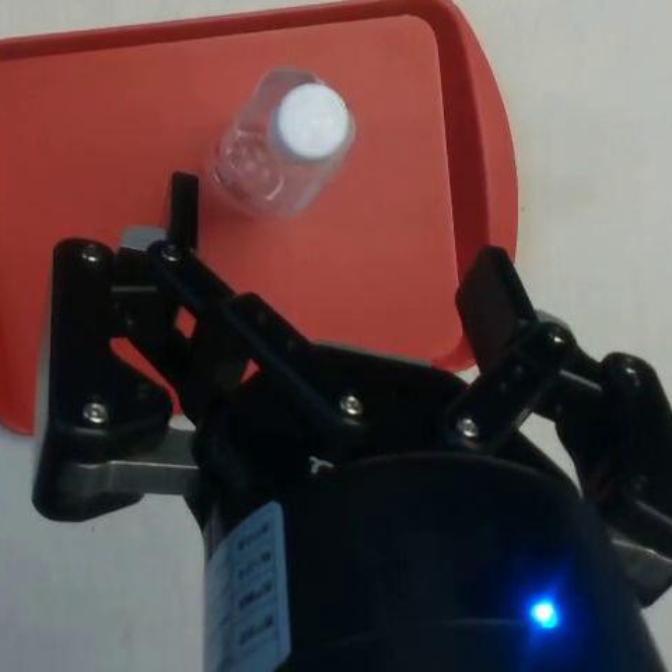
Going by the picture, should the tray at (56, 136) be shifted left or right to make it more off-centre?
left
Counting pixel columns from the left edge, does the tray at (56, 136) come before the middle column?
yes
